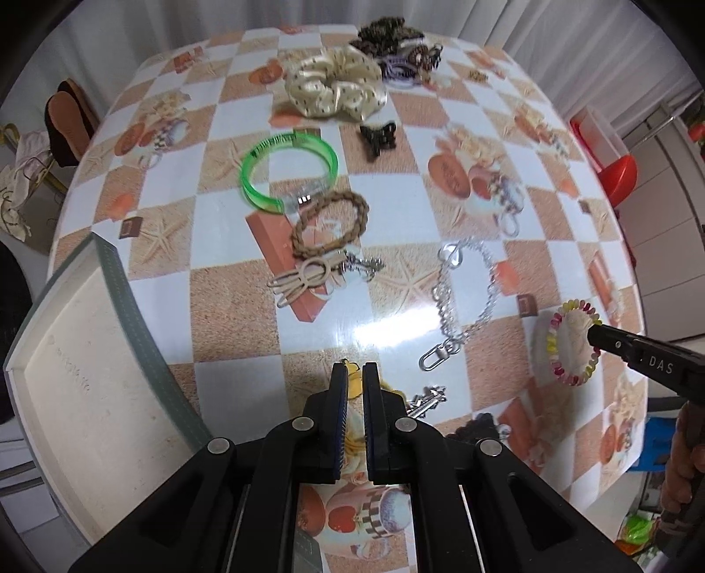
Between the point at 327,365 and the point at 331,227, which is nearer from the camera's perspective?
the point at 327,365

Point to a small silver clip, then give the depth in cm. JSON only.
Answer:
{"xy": [425, 399], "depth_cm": 17.7}

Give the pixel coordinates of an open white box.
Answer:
(88, 388)

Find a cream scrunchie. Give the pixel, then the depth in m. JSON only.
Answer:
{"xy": [337, 86], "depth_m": 0.191}

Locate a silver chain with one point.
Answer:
(458,300)

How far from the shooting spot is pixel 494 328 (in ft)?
0.643

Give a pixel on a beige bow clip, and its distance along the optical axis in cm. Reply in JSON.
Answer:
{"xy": [304, 278], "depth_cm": 18.0}

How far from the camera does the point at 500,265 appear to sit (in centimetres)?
20.9

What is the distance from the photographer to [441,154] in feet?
0.748

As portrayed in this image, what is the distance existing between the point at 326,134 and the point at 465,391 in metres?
0.247

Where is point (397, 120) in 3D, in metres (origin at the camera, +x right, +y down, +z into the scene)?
(0.043, -0.184, 0.231)

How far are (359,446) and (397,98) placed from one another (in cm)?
33.6

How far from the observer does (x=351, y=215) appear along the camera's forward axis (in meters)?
0.199

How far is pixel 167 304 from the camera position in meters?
0.165

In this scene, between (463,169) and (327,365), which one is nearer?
(327,365)

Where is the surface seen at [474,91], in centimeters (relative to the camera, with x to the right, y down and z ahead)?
(16.8, -29.6, 27.3)

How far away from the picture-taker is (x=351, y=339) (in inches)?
7.08

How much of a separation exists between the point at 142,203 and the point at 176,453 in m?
0.208

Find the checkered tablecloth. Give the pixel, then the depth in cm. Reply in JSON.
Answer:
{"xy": [397, 207], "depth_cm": 20.6}

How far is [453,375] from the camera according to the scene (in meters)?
0.184

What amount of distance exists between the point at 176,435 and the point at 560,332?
0.332 metres

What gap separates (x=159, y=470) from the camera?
5.18 inches
